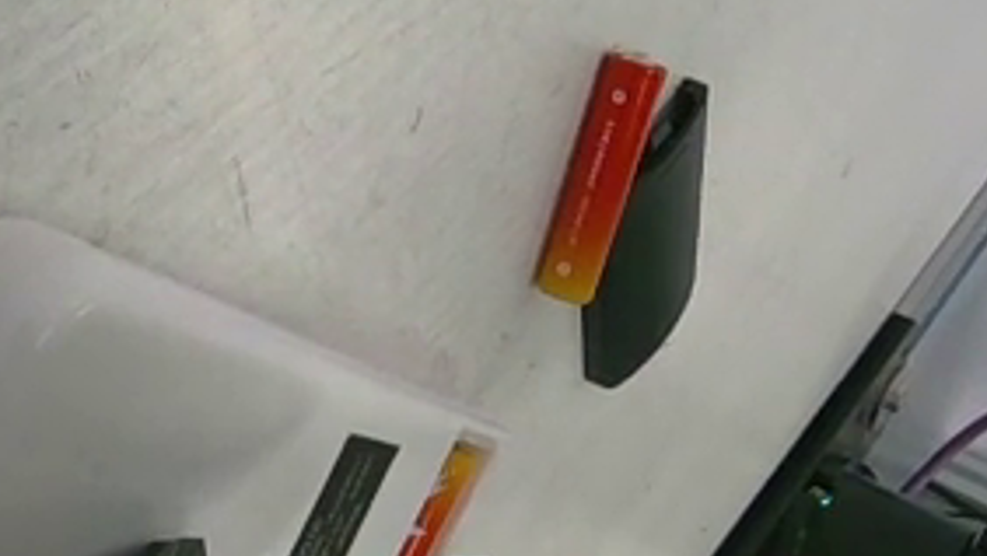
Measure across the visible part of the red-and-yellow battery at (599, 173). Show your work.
Actual size ≈ 4.3 cm
Edge pixels: (558, 298), (639, 56)
Size in pixels = √((639 - 558)² + (298 - 56)²) = 255 px
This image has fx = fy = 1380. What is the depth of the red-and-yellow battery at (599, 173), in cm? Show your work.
Distance = focal length × actual size / size in pixels = 1380 × 4.3 / 255 = 23.3 cm
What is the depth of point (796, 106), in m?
0.32
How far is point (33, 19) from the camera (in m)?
0.13
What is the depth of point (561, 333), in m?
0.27
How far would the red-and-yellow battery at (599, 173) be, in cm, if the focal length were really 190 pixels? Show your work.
Distance = focal length × actual size / size in pixels = 190 × 4.3 / 255 = 3.2 cm
